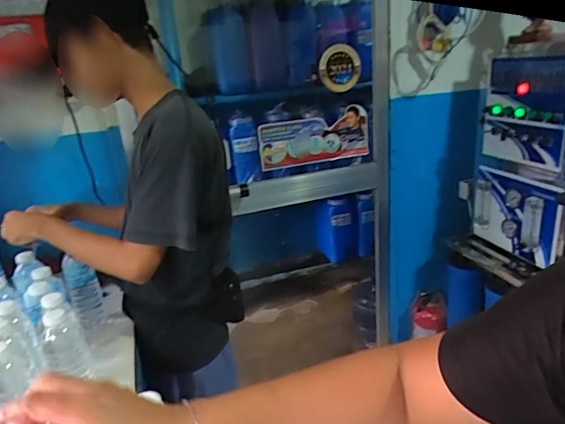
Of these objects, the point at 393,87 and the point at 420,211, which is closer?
the point at 393,87

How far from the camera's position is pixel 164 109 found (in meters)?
0.778

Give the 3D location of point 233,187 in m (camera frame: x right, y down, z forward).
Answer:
(-0.150, -0.077, 1.326)

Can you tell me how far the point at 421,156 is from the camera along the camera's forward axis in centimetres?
162.8

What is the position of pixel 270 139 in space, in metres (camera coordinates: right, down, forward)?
(-0.039, -0.233, 1.380)

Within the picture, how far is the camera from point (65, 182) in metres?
1.315

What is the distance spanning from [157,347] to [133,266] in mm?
303

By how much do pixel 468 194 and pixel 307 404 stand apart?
142.4cm

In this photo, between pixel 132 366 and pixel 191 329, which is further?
pixel 191 329

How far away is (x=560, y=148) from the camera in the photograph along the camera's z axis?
3.974ft

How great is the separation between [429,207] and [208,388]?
116.3cm

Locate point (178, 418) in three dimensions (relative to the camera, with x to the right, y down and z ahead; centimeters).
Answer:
(-8.4, 16.8, 35.1)

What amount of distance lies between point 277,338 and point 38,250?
4.756 ft

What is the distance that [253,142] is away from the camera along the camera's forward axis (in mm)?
2243

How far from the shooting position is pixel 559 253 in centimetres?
129.7

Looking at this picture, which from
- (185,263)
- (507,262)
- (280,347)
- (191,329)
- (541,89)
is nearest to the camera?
(185,263)

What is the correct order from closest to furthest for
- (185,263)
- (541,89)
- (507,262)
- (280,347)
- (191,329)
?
(185,263)
(191,329)
(541,89)
(507,262)
(280,347)

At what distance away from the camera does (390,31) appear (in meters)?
1.388

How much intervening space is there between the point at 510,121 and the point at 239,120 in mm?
1267

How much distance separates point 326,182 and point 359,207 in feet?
3.772

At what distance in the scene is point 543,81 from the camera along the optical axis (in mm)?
1220

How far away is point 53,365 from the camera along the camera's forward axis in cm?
75.5

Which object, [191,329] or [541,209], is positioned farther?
[541,209]
